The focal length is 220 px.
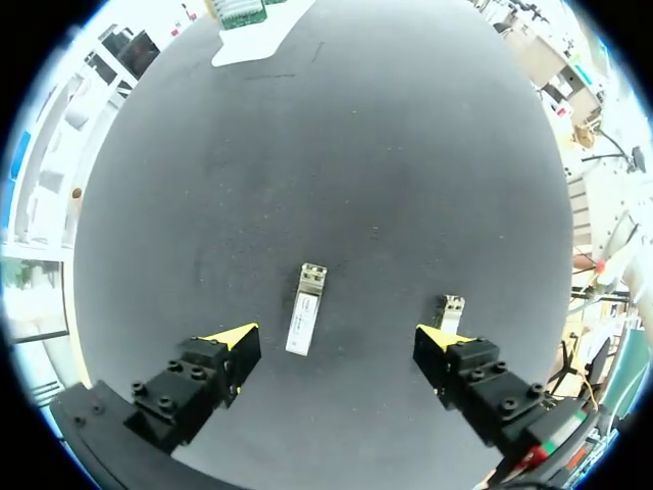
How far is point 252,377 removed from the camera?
127mm

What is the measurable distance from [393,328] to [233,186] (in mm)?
150

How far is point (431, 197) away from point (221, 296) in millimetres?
163

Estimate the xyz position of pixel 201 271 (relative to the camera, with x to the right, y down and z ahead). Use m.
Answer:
(-0.098, 0.016, 0.134)

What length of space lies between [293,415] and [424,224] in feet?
0.562

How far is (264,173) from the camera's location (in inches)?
5.51

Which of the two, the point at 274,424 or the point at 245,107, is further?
the point at 245,107

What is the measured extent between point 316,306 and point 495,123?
24.2cm

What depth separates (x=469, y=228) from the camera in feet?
0.449

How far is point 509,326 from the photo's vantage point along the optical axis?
0.130 metres

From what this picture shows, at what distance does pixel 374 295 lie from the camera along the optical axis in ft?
0.437

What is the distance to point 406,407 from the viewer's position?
0.125 metres

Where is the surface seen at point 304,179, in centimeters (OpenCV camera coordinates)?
(-2.2, -4.8, 14.0)

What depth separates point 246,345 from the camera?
87 mm

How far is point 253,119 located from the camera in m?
0.144

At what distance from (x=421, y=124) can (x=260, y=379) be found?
9.17 inches

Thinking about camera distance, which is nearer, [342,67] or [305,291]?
[305,291]

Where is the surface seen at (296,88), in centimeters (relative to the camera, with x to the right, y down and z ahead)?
(-3.5, -14.1, 14.7)

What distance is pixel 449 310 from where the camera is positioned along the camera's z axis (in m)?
0.123

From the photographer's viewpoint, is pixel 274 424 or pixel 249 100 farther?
pixel 249 100

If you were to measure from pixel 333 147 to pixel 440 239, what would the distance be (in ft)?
0.326
